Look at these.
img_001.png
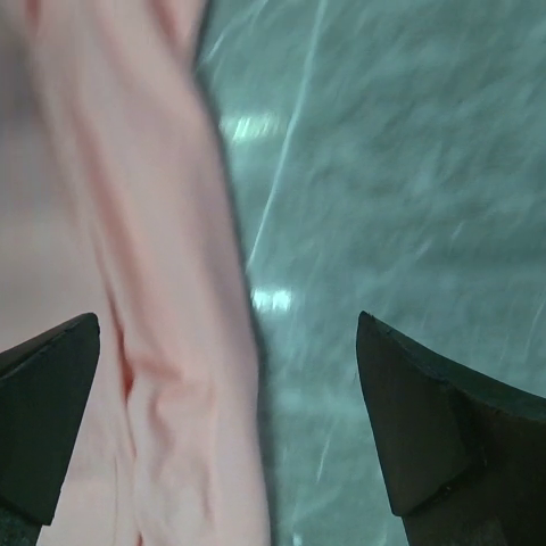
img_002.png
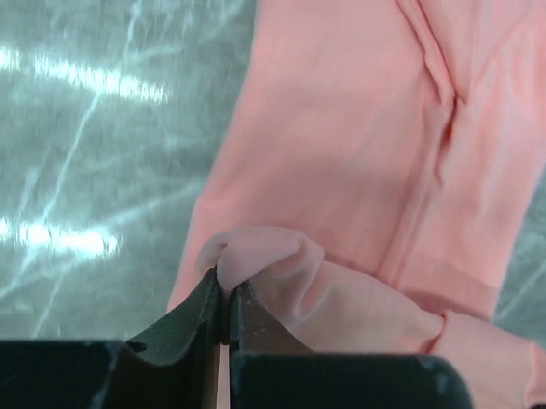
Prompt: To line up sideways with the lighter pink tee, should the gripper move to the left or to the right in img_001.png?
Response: left

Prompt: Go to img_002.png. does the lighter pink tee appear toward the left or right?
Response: right

